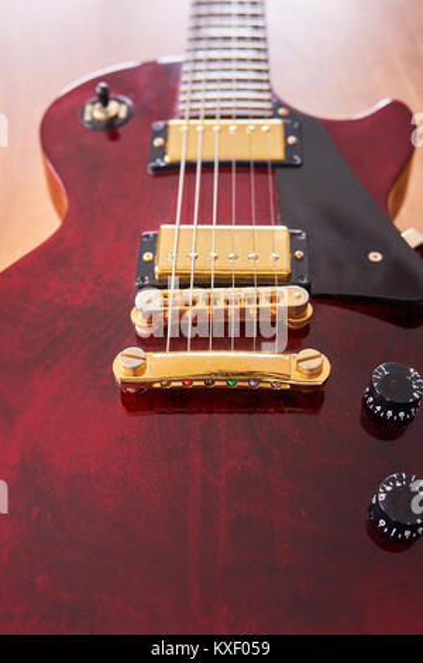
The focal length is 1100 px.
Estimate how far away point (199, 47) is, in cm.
73.2
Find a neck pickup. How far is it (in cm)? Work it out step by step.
Location: (224, 140)
Endpoints: (151, 143), (301, 138)
Size in pixels = sqrt((301 - 151)**2 + (143 - 138)**2) = 150 px
Physical size ~ 8.9 cm
Depth = focal length * physical size / size in pixels = 1100 * 8.9 / 150 = 65.3 cm
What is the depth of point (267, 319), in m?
0.572
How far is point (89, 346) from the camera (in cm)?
56.7
